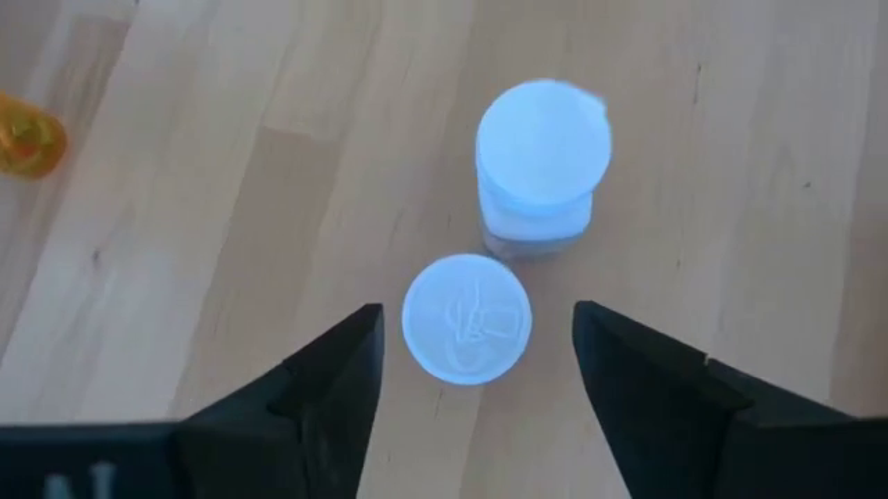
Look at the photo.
Q1. Rotate the picture so its left edge becomes the top. Is the white cap at <466, 318> now below or above the orange bottle at <32, 130>?
A1. Below

Q2. If the picture were mirrored vertically, on which side of the orange bottle at <32, 130> would the white bottle at <544, 129> show up, right or left?
A2. Right

Q3. Suppose we store range-from-camera for the orange bottle at <32, 130> and the white cap at <466, 318>. Which gets the minimum of the two ranges, the orange bottle at <32, 130> or the white cap at <466, 318>?
A3. The white cap

